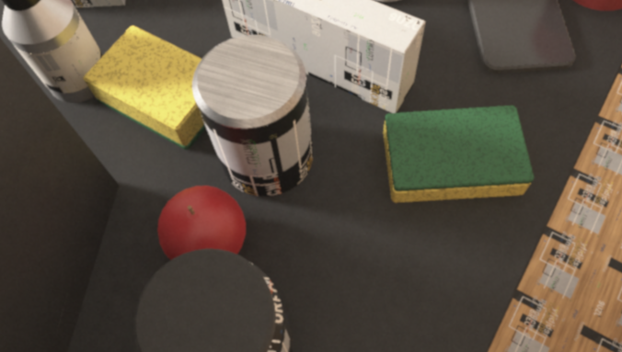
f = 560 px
What's the distance to the box near x=325, y=28 from the camera position? -> about 16.7 inches
Along the viewing direction, how far away is the sponge near x=456, y=153? -> about 16.5 inches
Along the viewing direction, how far away is the jar near x=213, y=327? -> about 11.7 inches
How much distance separates the camera from the spot at x=324, y=53? -> about 17.8 inches
How far back from the lens is the spot at x=170, y=5? -> about 21.1 inches
quick check: the spot at x=78, y=146 or the spot at x=411, y=9 closer to cam? -> the spot at x=78, y=146
